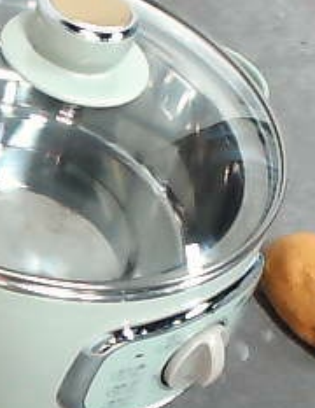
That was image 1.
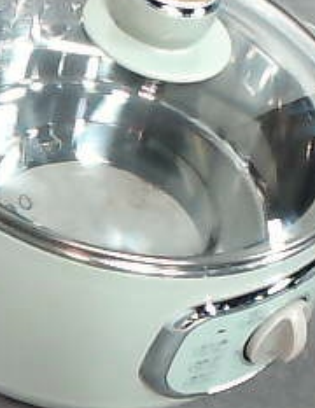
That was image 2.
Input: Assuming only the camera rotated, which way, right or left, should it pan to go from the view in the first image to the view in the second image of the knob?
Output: Left.
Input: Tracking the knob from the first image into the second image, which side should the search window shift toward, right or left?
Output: Right.
